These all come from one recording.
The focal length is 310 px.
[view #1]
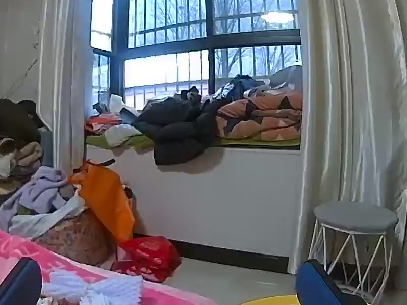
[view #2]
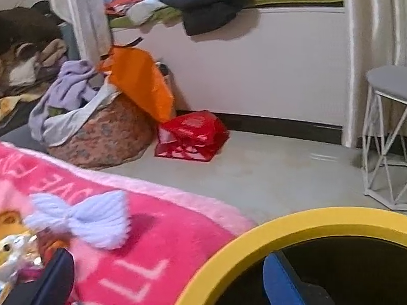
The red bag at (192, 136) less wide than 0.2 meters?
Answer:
No.
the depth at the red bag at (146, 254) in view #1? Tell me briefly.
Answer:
The depth is 1.57 meters.
